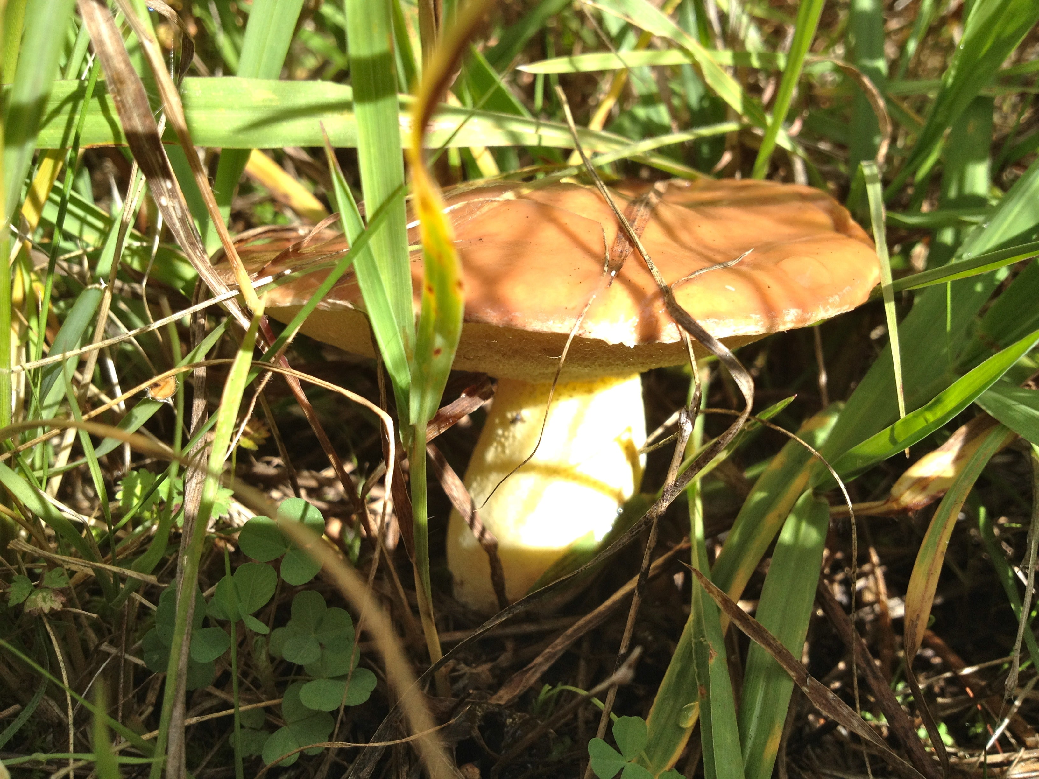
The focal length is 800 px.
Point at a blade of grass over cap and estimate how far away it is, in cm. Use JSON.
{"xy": [884, 272], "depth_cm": 12.5}
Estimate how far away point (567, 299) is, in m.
0.101
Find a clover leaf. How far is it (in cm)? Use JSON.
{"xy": [197, 644], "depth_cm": 11.6}
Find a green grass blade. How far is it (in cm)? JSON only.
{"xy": [307, 118], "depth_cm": 12.4}
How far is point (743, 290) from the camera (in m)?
0.107
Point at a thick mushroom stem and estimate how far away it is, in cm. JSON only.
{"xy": [549, 480], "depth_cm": 14.3}
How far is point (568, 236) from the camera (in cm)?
11.2
